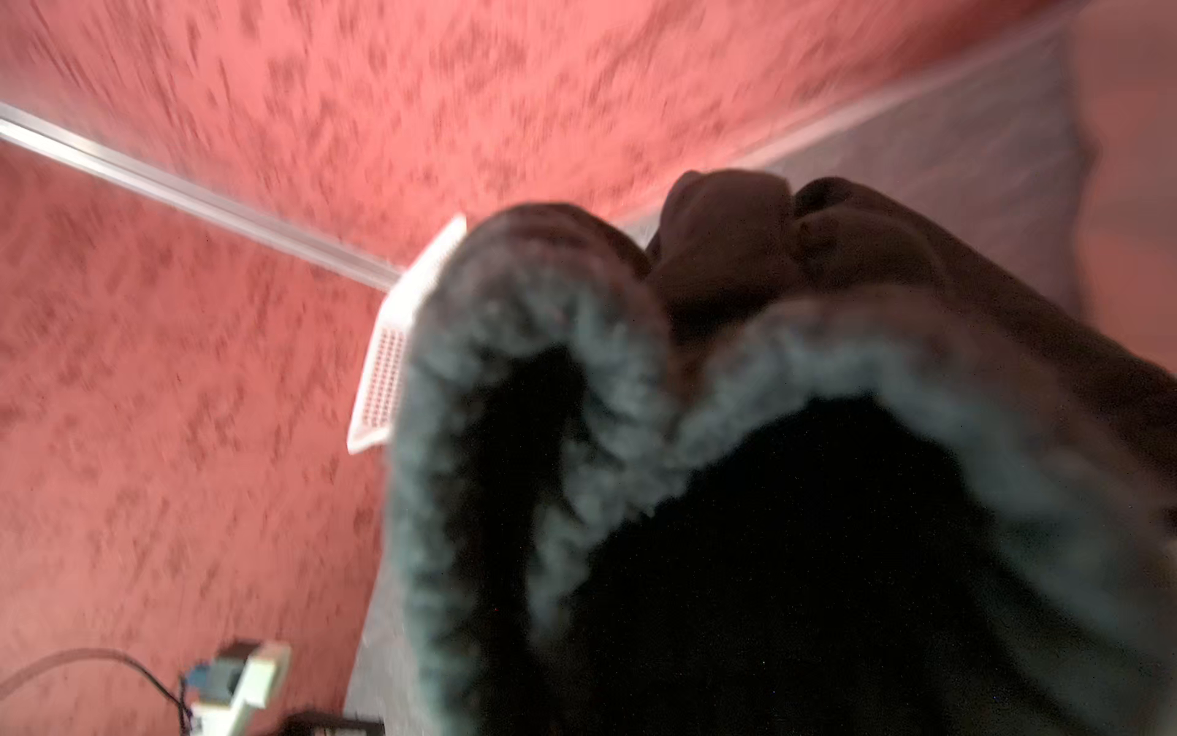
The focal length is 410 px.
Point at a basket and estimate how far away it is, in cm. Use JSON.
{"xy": [388, 356], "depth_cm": 75.7}
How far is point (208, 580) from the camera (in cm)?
61.5
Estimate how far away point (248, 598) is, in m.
0.642
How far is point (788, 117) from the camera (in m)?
0.327
